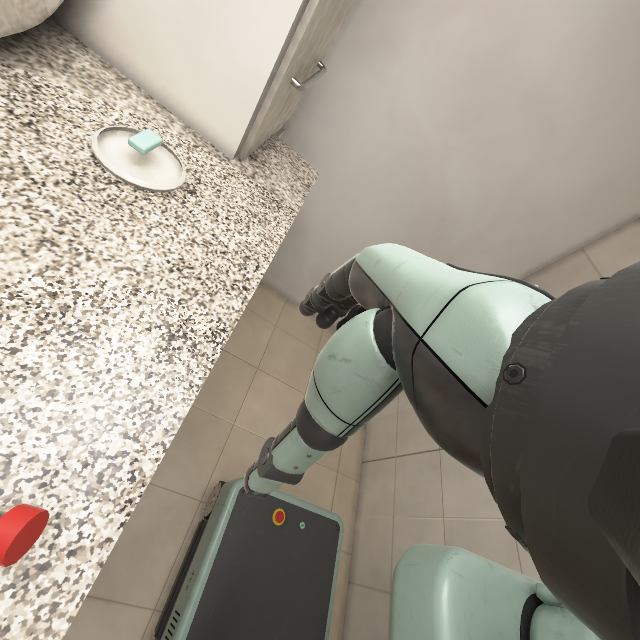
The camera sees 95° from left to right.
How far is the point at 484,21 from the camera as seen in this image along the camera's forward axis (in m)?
0.82

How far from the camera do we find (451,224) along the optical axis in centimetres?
126.6

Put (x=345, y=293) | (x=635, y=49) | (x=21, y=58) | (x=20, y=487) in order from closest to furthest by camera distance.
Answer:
(x=345, y=293)
(x=20, y=487)
(x=21, y=58)
(x=635, y=49)

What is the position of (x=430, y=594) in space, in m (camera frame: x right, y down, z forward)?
(0.129, 0.321, 0.339)

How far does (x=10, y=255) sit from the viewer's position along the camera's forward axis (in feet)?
1.19

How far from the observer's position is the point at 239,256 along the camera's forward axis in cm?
58.3

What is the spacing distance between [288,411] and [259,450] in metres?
0.24

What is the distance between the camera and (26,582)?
10.19 inches

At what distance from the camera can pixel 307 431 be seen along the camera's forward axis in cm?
10.6

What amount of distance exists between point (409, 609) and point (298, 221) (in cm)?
137.1

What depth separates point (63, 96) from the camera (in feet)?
1.69

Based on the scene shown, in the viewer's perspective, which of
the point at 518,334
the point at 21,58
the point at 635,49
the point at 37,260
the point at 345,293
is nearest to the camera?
the point at 518,334

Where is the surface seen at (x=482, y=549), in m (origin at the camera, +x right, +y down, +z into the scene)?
(0.525, 0.741, 0.934)

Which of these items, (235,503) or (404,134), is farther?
(404,134)

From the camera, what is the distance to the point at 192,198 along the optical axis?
1.907 ft

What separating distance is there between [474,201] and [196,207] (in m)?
1.09

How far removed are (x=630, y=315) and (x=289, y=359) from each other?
1.62 m

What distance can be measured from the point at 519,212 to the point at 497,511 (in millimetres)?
1112

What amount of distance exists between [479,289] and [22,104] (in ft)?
2.40

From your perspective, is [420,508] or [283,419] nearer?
[420,508]

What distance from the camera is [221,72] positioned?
588mm

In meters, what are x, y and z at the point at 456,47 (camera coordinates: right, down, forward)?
(0.412, -0.823, 0.874)

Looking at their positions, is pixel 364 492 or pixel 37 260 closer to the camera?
pixel 37 260
